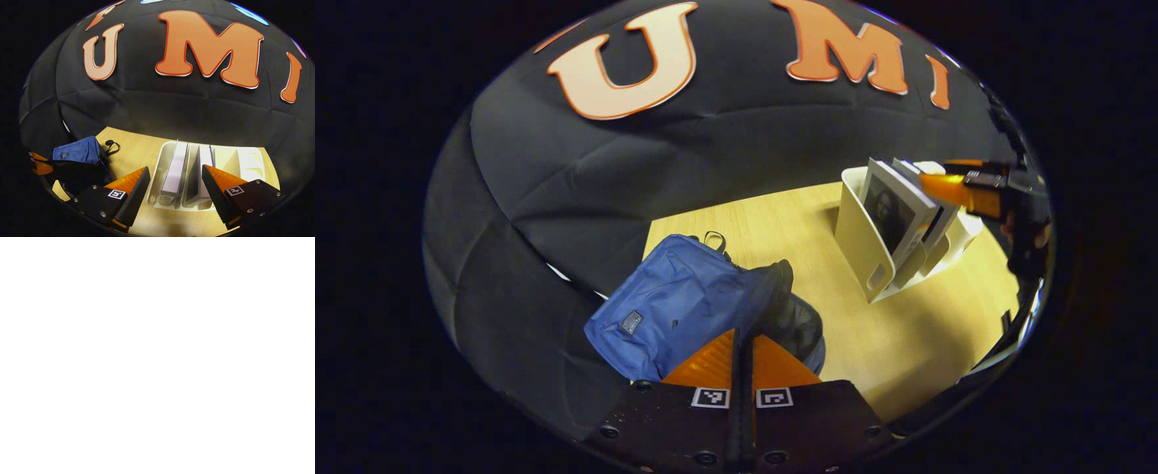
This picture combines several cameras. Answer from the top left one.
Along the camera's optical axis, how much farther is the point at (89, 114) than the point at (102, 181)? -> ~36.3 cm
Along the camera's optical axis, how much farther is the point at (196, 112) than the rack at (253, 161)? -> ~19.4 cm
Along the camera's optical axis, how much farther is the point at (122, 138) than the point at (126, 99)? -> ~15.3 cm
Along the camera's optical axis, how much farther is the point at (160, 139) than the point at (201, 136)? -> ~9.3 cm
